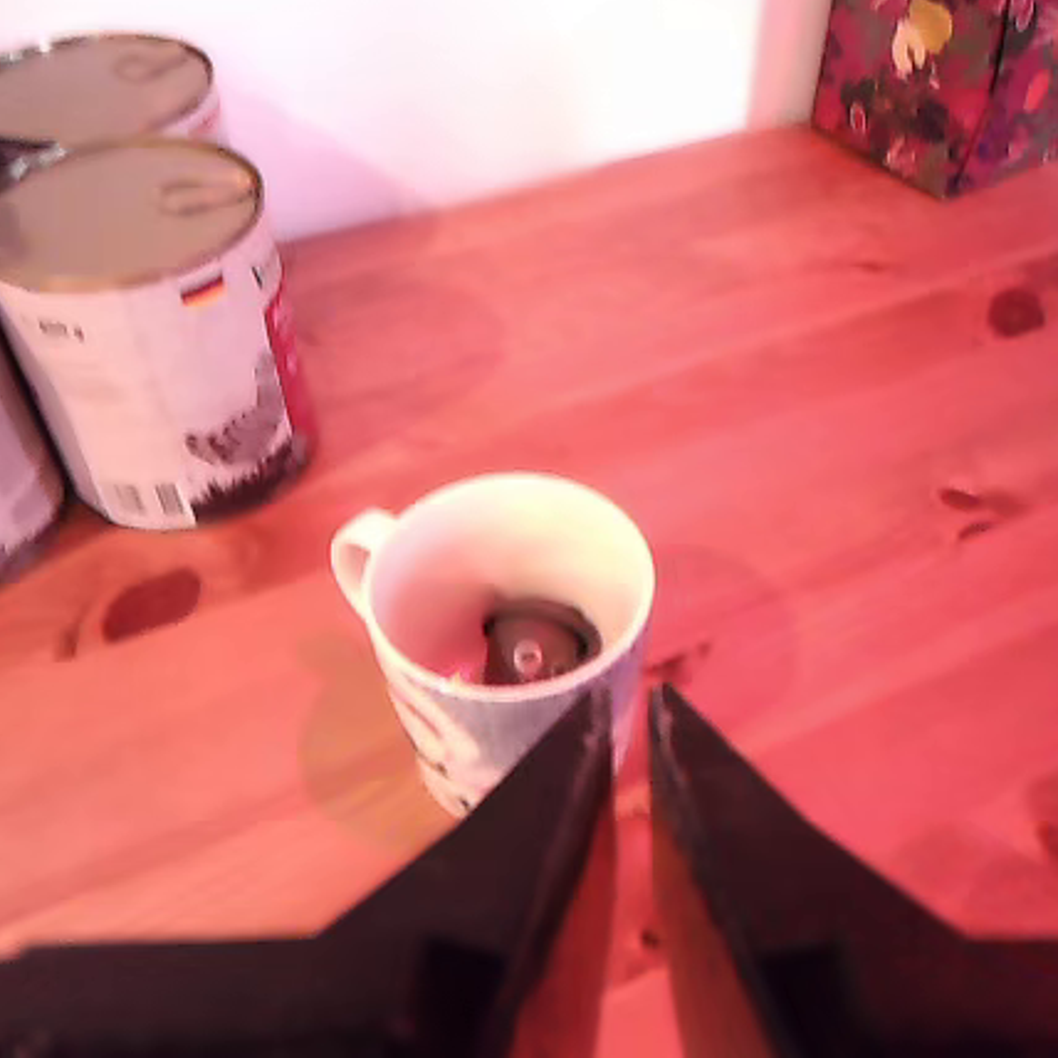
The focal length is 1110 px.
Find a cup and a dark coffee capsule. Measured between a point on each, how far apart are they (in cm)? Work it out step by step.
Cup: pixel (421, 574), depth ≈ 33.1 cm
Dark coffee capsule: pixel (537, 639), depth ≈ 35.1 cm
Gap across the image ≈ 4.0 cm
Depth gap = 35.1 - 33.1 = 2.0 cm
Distance = sqrt(gap across the image^2 + depth gap^2) = sqrt(4.0^2 + 2.0^2) = 4.5 cm
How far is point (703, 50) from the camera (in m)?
0.622
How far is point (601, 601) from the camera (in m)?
0.340
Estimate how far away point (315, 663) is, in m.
0.386
